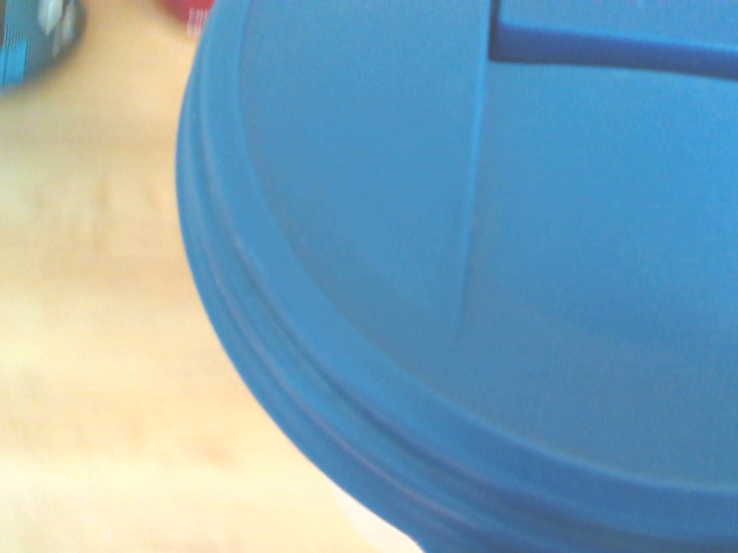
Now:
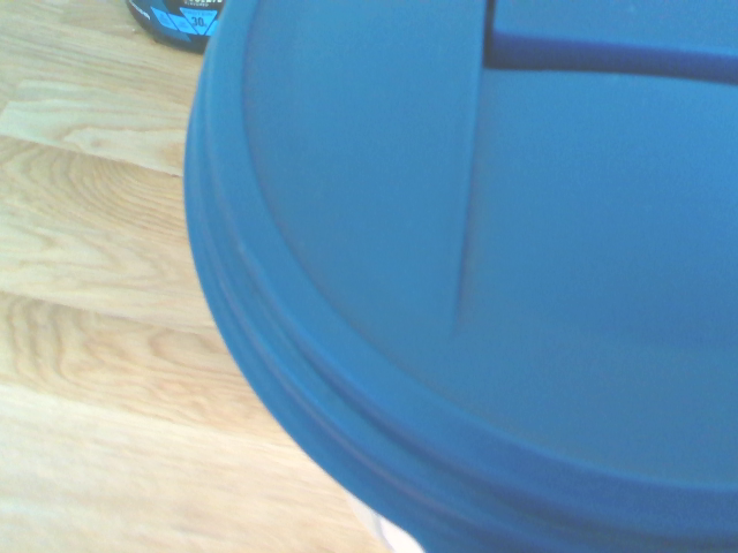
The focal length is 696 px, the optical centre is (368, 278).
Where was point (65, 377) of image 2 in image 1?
out of view
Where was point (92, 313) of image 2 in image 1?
out of view
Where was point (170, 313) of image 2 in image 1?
out of view
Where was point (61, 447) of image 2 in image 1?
out of view
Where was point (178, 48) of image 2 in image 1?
out of view
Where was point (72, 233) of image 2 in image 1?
out of view
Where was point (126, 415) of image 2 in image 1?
out of view
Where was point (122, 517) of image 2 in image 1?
out of view
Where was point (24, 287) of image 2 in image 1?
out of view
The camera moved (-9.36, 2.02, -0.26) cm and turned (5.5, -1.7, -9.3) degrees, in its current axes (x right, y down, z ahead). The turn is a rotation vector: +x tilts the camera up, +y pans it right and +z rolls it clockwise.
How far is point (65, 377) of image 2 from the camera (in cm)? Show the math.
Same point in image 1: out of view, so can't triangulate
Estimated depth ≈ 38.8 cm
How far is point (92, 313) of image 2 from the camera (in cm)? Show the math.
Same point in image 1: out of view, so can't triangulate
Estimated depth ≈ 40.7 cm
